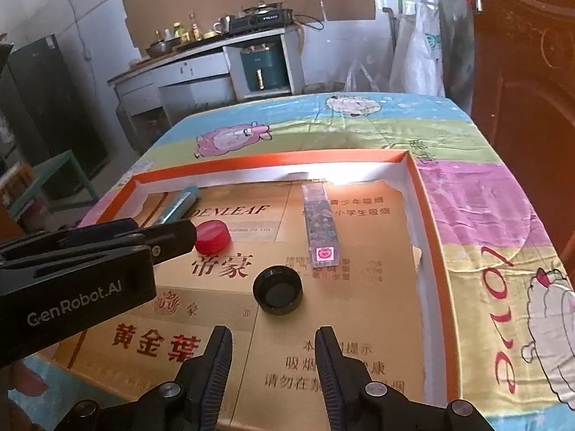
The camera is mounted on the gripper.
Check this for me: is the black cap at pixel (276, 288) narrower than 2 centimetres?
No

So if the red cap at pixel (214, 237) were to go to where the black cap at pixel (276, 288) is, what's that move in the camera's left/right, up/down and forward/back? Answer in cm.
right: 4.8; down: 3.5; back: 3.9

